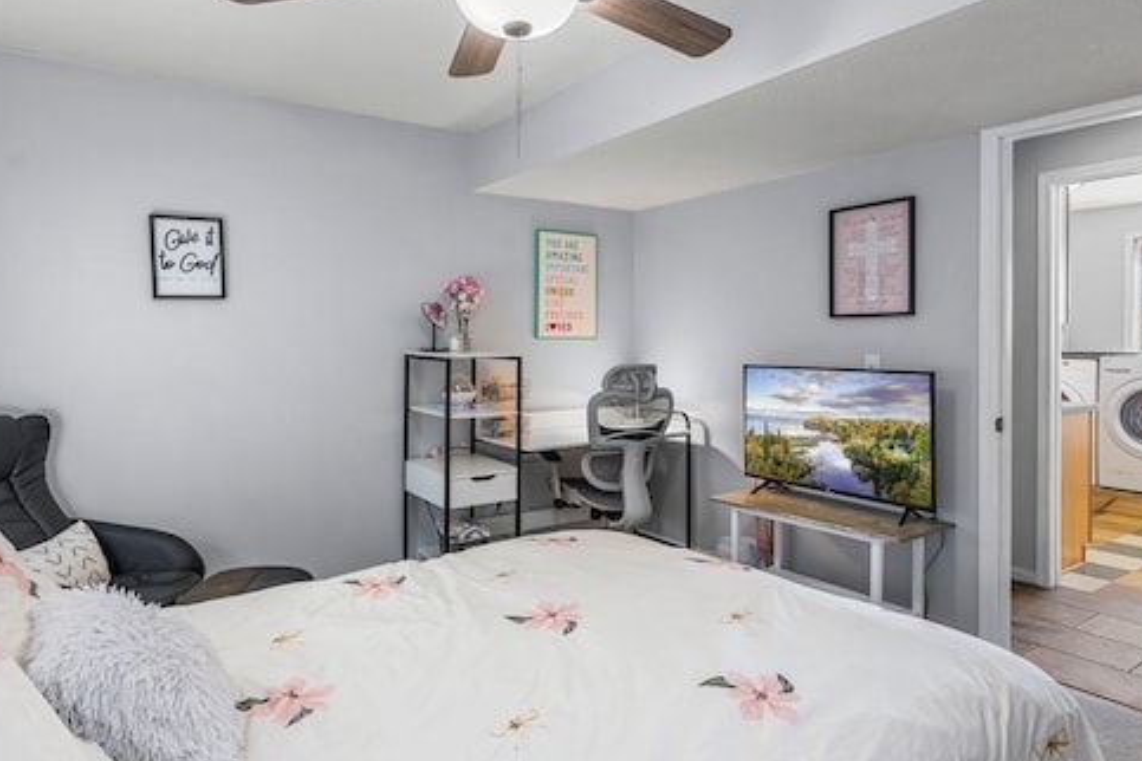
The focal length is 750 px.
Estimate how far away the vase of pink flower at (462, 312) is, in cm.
379.7
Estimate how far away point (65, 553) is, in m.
2.387
